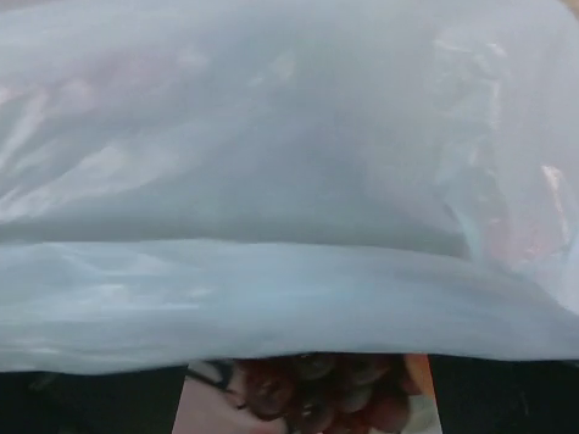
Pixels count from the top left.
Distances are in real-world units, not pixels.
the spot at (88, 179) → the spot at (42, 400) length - 5.2 inches
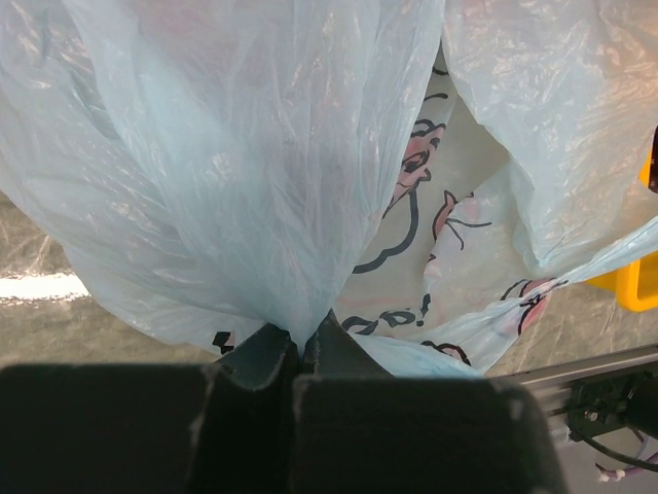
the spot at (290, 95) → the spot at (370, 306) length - 5.7 inches
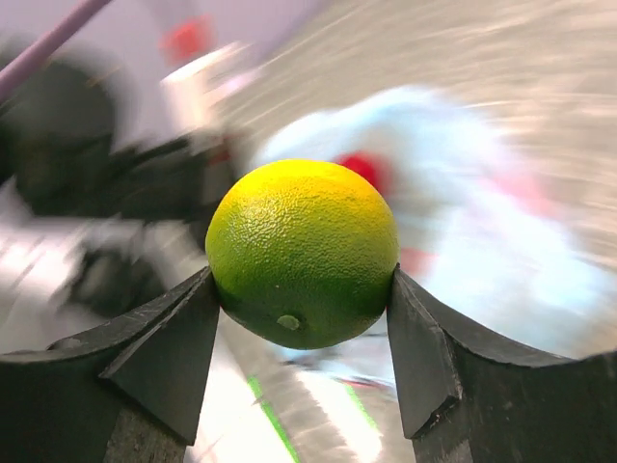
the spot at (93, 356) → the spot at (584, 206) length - 18.2 inches
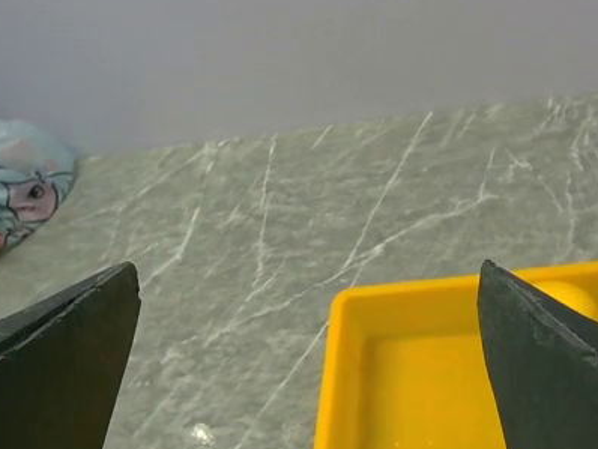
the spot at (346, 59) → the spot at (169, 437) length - 21.0 inches
